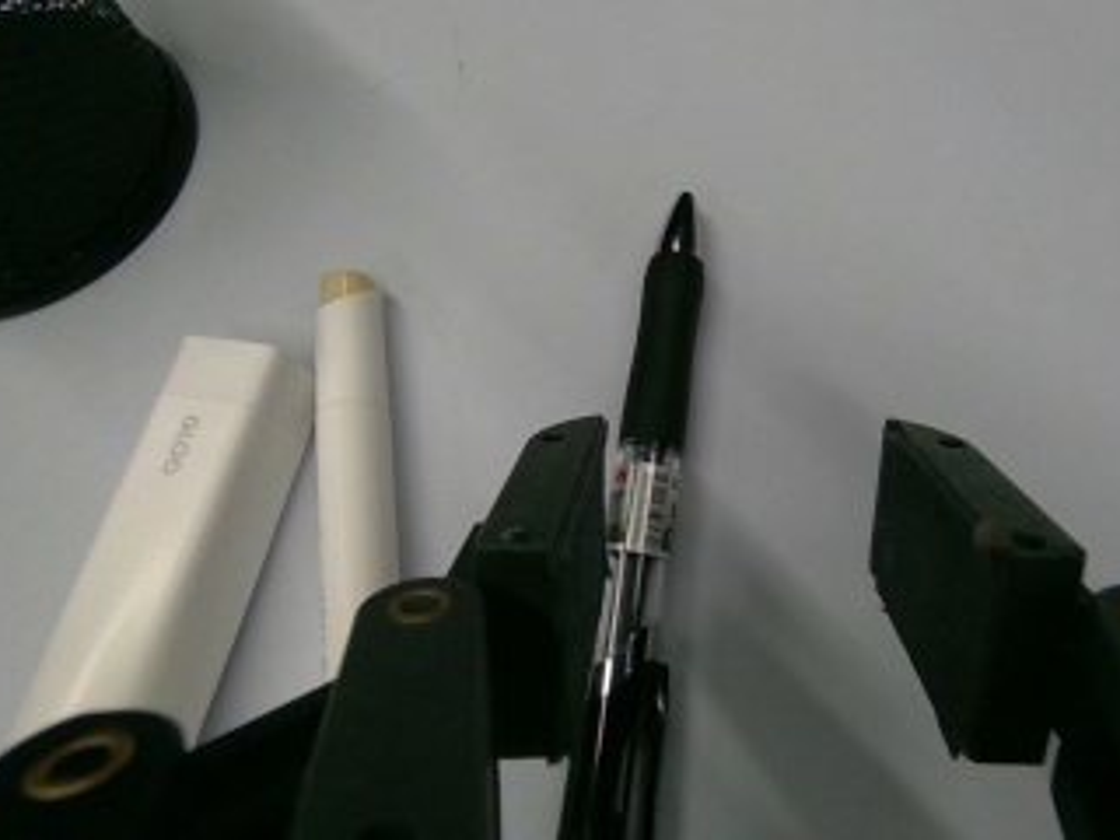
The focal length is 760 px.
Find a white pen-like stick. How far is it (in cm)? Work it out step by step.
Position in the image: (355, 470)
Edge pixels: (321, 474), (394, 471)
Apparent size = sqrt((394 - 321)^2 + (474 - 471)^2) = 73 px
Physical size: about 1.2 cm
Distance from the camera = focal length * physical size / apparent size = 760 * 1.2 / 73 = 12.5 cm
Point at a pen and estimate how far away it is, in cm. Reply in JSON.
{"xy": [614, 761], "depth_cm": 11.4}
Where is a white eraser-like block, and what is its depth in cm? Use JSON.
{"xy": [159, 596], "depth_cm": 11.6}
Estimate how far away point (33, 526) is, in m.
0.143
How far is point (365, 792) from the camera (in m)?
0.048
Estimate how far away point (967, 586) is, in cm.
7.3
